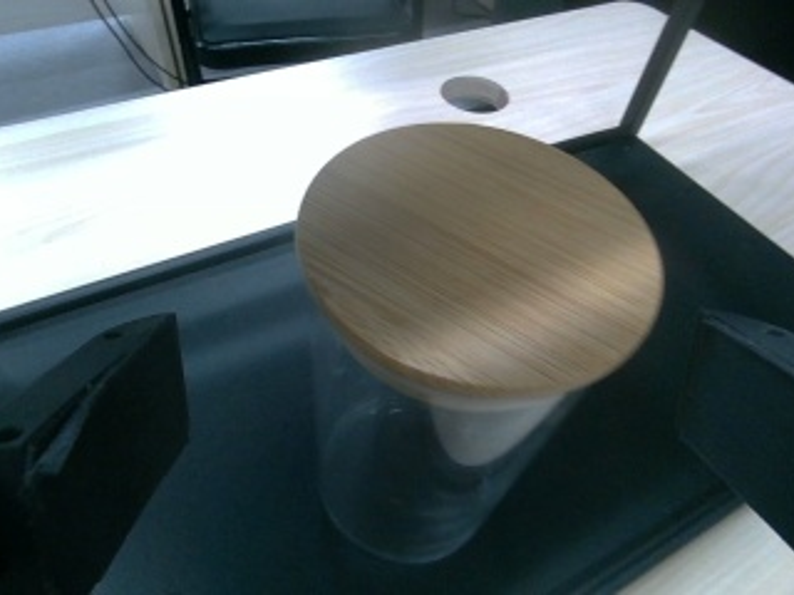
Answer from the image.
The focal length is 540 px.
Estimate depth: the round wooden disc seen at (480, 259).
Estimated at 3.8 in.
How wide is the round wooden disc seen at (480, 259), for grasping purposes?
Somewhere near 2.6 in.
